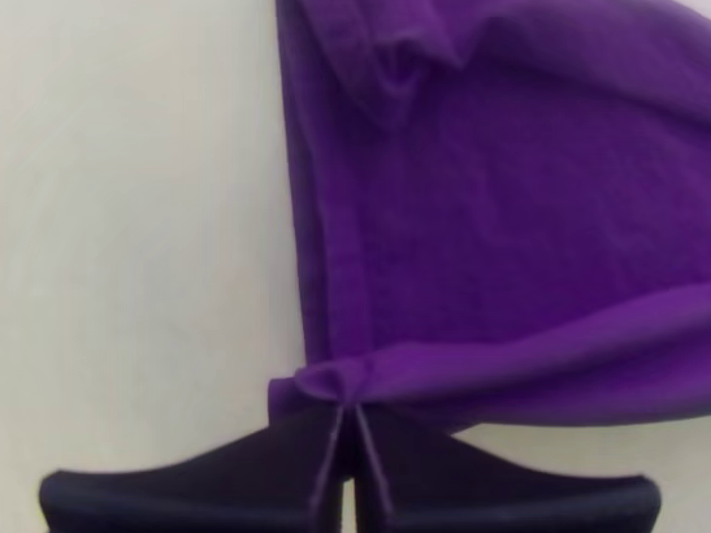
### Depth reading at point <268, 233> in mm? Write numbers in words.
one hundred eighty-six millimetres

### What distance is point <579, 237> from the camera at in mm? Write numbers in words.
two hundred millimetres

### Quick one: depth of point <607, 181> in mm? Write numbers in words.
two hundred one millimetres

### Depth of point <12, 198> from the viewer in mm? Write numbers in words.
one hundred seventy-one millimetres

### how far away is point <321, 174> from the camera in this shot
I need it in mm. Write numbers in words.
one hundred eighty-one millimetres

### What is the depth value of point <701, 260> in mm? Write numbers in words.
two hundred six millimetres

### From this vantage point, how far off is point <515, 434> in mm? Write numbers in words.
two hundred one millimetres

